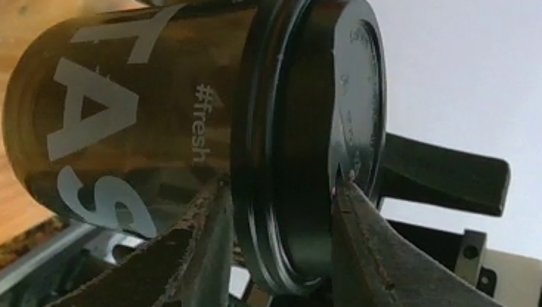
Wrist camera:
(1) Could you tell me how far apart the point at (102, 151) and the point at (105, 68) really are?
Solution: 0.9 inches
(2) Compute the depth of the point at (102, 151) in camera coordinates.
Solution: 7.1 inches
(3) Of the point at (114, 92) and the point at (333, 118), which sits deeper in the scene?
Solution: The point at (114, 92)
(4) Is the point at (457, 179) more remote from the camera than the point at (105, 68)?
Solution: Yes
(5) For this image, is the point at (204, 64) less than 3 inches away from the camera?
Solution: No
(6) How far is the point at (232, 31) from me, looking through this camera?
Solution: 6.3 inches
